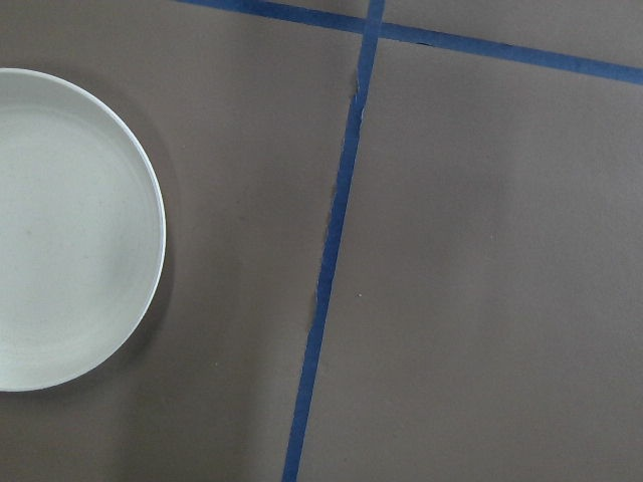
At what distance from the camera does the cream plate @ column 61, row 230 appear? Tell me briefly. Somewhere near 12.4 inches.
At what distance from the camera does the spot at pixel column 388, row 291 appear? Tell me briefly. Somewhere near 12.5 inches.
At what distance from the camera does the spot at pixel column 185, row 44 appear? Tell me briefly. Somewhere near 12.2 inches.
At what distance from the camera does the spot at pixel column 176, row 440 appear? Tell me briefly. Somewhere near 12.8 inches.
At what distance from the camera does the spot at pixel column 195, row 167 appear? Tell me briefly. Somewhere near 12.4 inches.
